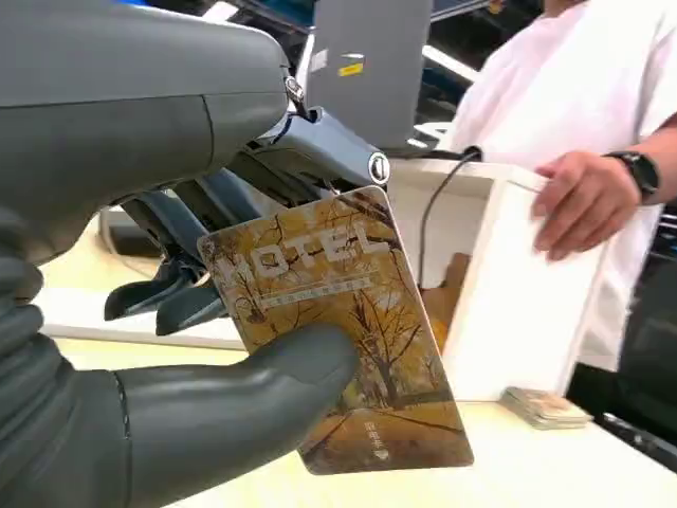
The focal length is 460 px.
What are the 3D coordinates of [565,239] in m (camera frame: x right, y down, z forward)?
(0.249, -0.016, 0.498)

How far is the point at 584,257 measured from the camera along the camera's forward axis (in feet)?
1.763

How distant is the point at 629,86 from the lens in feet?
2.219

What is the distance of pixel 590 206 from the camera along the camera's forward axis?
48.3 centimetres

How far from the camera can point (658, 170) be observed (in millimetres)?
540

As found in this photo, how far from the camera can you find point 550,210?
1.580 ft

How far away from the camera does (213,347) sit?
1.487ft

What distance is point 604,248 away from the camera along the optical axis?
54.9cm

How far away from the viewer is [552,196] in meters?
0.474

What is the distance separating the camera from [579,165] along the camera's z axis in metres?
0.479
